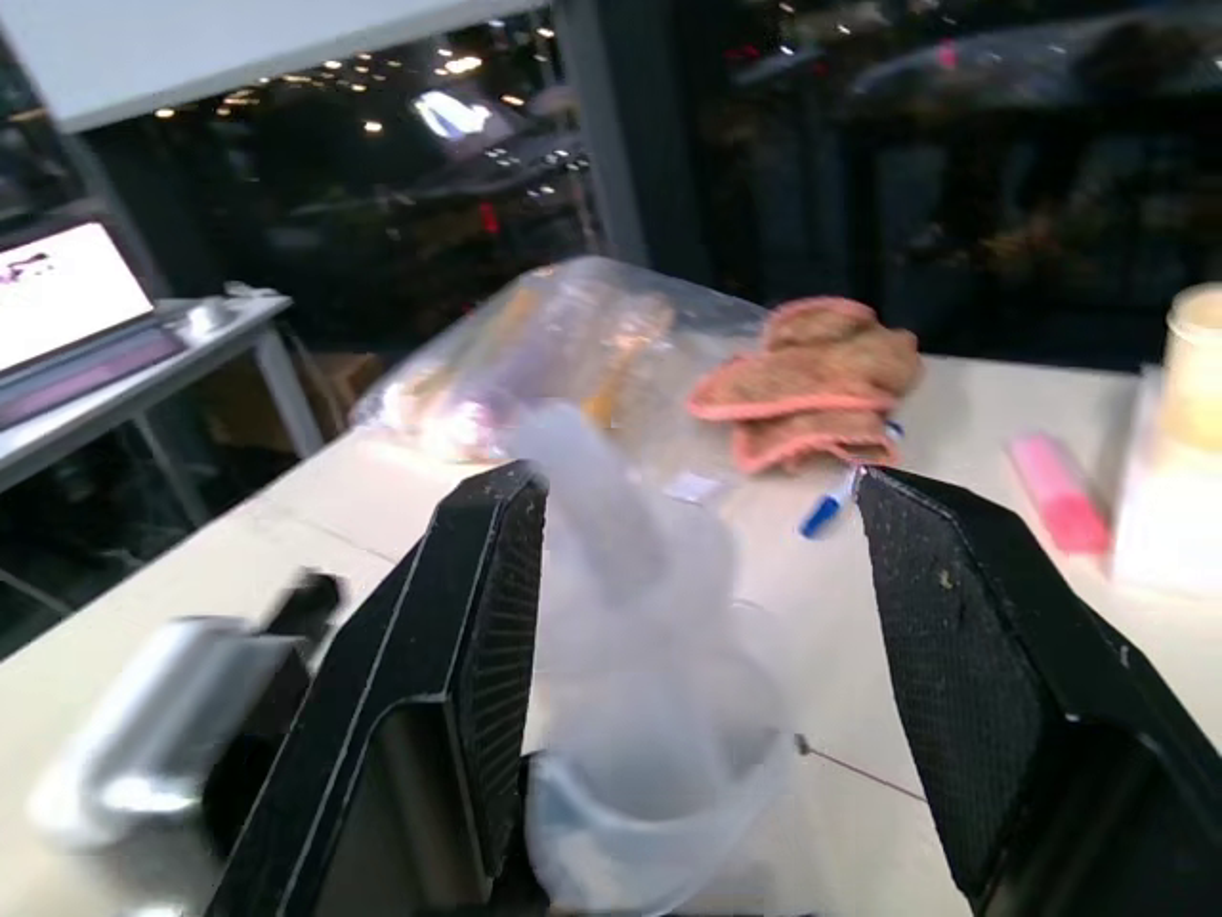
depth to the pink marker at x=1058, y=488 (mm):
445
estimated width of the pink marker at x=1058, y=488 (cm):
3.5
